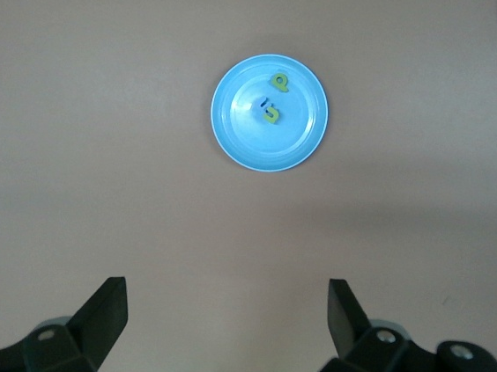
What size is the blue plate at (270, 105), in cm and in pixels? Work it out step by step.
Physical span ≈ 19.9 cm
Opposite edges: (269, 54), (269, 171)
Span in pixels = 171 − 54 = 117 px
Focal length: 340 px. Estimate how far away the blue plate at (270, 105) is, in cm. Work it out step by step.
Distance = focal length × physical span ÷ span in pixels = 340 × 19.9 ÷ 117 = 57.8 cm
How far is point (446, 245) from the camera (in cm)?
62.7
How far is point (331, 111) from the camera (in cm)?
60.4
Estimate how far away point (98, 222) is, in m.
0.66
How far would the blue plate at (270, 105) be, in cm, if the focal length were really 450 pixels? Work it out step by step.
Distance = focal length × physical span ÷ span in pixels = 450 × 19.9 ÷ 117 = 76.5 cm
